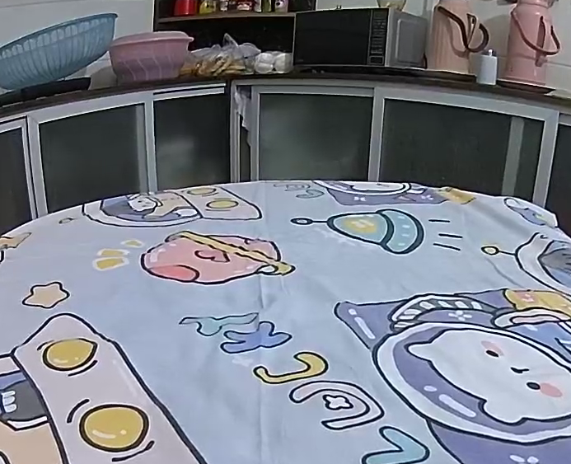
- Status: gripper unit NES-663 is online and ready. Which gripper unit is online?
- The gripper unit online is NES-663.
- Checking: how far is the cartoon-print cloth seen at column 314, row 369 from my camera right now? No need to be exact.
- It's 0.4 m away.
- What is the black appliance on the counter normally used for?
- Heating food
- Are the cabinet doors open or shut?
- Shut
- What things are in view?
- A cartoon-print cloth, a blue basket, a pink basin, plastic bags, a microwave, two pink flasks and a row of cabinets are in view.
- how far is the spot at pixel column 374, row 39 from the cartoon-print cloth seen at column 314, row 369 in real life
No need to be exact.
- Straight line: 1.7 m.
